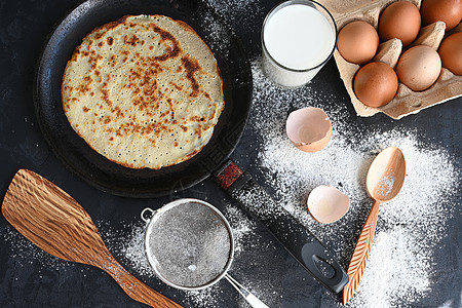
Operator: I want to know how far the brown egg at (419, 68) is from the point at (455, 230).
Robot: 18.5 cm
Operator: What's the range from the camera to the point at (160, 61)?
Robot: 73.0 cm
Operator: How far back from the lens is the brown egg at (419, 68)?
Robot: 68.9 cm
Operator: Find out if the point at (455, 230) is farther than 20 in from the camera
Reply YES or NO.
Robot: YES
